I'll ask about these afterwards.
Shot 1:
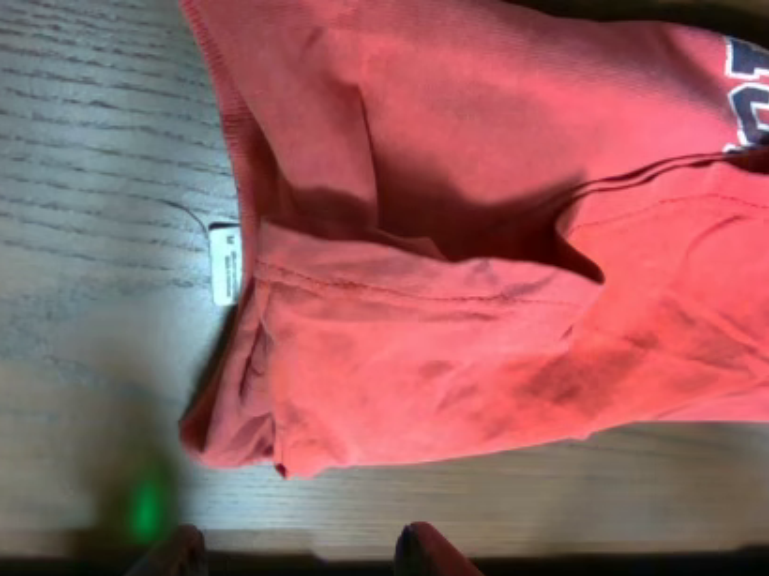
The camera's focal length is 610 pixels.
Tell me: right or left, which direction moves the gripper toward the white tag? Left.
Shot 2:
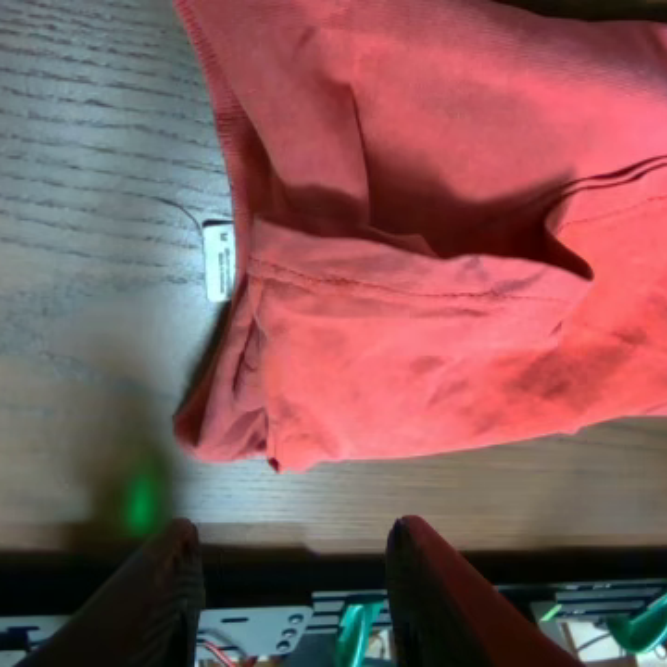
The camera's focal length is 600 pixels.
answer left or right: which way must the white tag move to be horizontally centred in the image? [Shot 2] Right.
